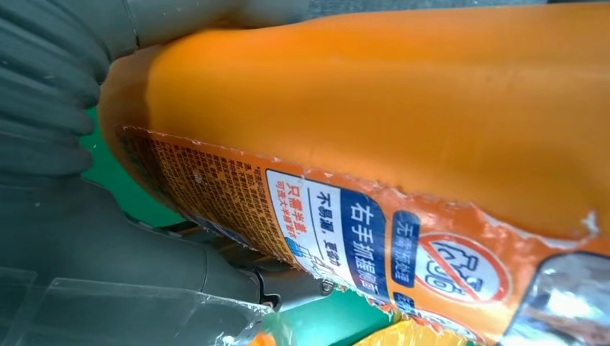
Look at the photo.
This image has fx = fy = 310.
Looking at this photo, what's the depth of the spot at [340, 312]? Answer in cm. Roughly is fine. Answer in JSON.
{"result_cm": 34}
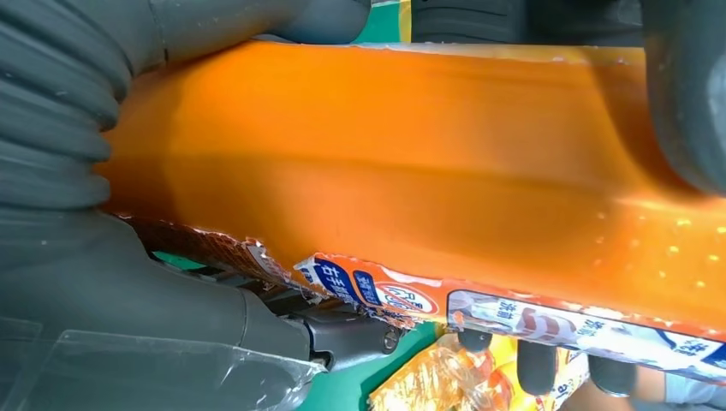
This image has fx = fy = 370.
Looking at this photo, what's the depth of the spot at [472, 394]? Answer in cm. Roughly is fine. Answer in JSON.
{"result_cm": 40}
